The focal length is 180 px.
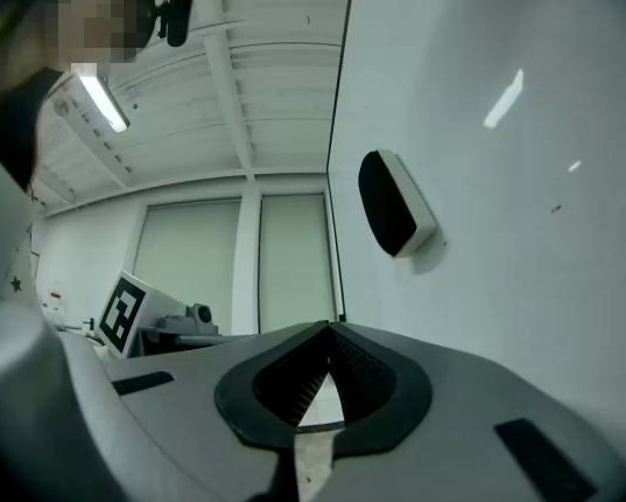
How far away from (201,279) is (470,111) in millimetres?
2363

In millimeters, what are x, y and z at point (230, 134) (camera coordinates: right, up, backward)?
(-911, 1209, -1572)

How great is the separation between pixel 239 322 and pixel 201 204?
156.1 centimetres

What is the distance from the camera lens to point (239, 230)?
1970mm

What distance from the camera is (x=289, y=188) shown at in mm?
2106

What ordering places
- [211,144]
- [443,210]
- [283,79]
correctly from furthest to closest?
[211,144] → [283,79] → [443,210]

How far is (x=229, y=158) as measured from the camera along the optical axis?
1.877 m

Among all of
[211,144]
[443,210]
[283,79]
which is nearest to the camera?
[443,210]

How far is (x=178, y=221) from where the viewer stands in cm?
205.8

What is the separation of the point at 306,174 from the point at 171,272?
6.929ft

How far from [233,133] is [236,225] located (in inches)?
40.79

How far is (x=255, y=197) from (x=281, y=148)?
2.189 feet

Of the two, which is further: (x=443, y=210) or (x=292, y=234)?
(x=292, y=234)

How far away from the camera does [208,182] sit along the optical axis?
211.0cm

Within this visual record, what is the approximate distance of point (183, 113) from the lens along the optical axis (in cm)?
123.5

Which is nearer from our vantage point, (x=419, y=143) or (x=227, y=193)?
(x=419, y=143)

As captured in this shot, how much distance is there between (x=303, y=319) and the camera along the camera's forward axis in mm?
1869

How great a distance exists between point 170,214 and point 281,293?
6.177 feet

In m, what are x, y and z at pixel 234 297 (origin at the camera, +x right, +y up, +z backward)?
(-0.827, -0.494, -1.801)

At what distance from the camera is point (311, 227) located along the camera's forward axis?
6.868 ft

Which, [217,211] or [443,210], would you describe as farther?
[217,211]

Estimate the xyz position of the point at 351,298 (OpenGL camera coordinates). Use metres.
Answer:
(0.106, -0.133, -0.480)

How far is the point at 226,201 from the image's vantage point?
6.964ft
